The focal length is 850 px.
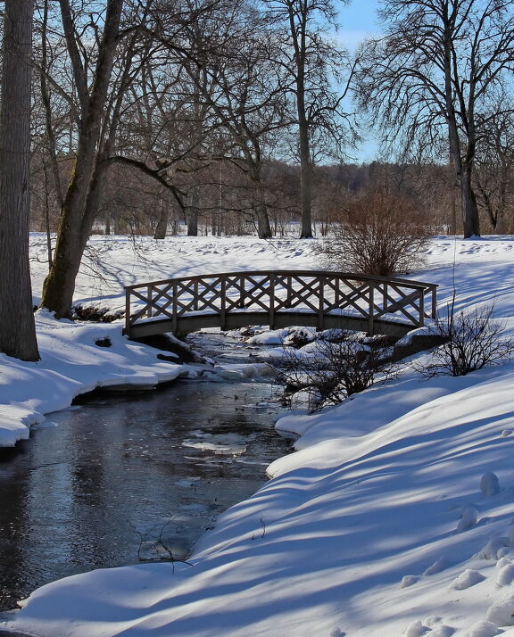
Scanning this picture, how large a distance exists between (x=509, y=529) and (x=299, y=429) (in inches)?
338

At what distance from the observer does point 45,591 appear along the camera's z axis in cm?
662

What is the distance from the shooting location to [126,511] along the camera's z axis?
9115 millimetres

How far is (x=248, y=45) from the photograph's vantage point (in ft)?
73.5

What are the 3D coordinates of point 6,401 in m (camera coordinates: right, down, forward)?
(-4.12, 1.38, 14.02)

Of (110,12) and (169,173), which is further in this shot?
(169,173)

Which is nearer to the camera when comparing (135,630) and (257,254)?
(135,630)

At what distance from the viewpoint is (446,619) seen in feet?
12.6

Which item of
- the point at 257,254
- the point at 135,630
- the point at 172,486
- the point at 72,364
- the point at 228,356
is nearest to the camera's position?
the point at 135,630

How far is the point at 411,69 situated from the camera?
31198mm

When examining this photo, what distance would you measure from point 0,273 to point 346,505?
11.3 metres

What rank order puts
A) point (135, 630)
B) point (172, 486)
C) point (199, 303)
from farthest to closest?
point (199, 303)
point (172, 486)
point (135, 630)

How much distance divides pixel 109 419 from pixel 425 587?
10.6m

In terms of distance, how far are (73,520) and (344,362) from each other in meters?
6.61

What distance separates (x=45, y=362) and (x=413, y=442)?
34.0ft

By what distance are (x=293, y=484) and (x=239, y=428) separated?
196 inches

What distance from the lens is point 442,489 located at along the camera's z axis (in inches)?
239

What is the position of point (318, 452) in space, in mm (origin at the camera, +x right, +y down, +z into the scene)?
(750, 1649, 10429)

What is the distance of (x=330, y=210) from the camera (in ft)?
85.7

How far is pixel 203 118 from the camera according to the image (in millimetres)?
21655

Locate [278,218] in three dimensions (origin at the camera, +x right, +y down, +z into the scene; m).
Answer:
(1.64, -7.51, 63.80)

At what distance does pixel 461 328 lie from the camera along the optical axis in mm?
12860

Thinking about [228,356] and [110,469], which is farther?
[228,356]
